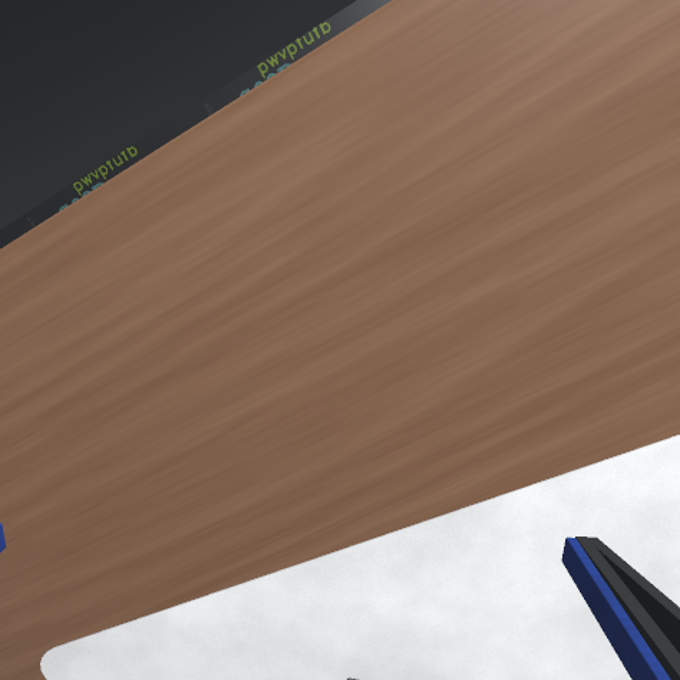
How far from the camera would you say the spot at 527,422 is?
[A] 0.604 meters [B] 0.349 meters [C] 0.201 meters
[C] 0.201 meters
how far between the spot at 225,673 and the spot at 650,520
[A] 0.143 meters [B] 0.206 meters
[B] 0.206 meters
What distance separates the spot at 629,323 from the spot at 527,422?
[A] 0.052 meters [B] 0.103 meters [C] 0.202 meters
[A] 0.052 meters
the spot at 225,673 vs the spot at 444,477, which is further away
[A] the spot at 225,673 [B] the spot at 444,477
[A] the spot at 225,673
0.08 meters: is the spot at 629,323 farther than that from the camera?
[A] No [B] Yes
[B] Yes
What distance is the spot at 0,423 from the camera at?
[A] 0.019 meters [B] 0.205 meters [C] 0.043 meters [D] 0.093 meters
[B] 0.205 meters
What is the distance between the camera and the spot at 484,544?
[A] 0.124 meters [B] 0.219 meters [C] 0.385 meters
[B] 0.219 meters
